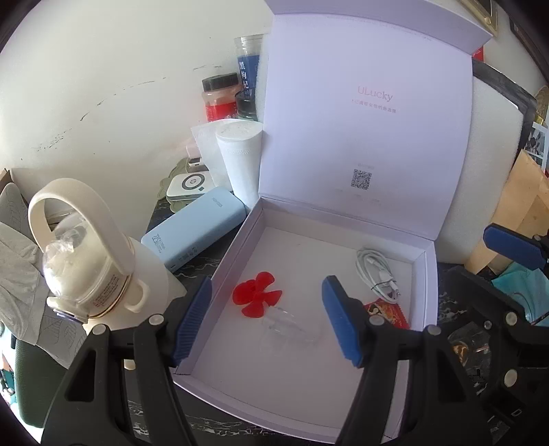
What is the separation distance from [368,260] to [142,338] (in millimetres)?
245

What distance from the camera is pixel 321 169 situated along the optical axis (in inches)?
8.29

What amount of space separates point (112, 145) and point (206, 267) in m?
0.392

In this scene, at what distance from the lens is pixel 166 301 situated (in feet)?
0.515

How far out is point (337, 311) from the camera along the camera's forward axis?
0.277 feet

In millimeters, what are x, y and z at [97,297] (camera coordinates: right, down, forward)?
(-110, 50, 97)

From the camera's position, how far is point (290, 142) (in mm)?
211

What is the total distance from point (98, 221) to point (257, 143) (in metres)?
0.174

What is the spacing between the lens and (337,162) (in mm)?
201

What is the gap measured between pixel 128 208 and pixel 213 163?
0.415m

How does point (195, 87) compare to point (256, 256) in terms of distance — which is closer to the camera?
point (256, 256)

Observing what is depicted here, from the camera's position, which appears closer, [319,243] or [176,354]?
[176,354]

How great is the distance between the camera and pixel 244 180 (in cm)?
25.3

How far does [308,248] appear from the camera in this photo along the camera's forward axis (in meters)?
0.264

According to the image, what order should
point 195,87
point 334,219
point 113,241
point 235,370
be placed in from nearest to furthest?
1. point 113,241
2. point 235,370
3. point 334,219
4. point 195,87

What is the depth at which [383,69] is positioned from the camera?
0.459 feet

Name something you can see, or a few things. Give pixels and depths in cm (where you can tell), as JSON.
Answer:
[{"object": "box", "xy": [425, 274], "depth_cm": 18.7}, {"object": "red fan", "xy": [256, 293], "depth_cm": 20.3}, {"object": "table", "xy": [196, 271]}, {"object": "power bank", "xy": [192, 233], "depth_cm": 26.2}]

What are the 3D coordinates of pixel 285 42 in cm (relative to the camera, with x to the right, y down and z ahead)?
(1.9, -18.6, 16.2)
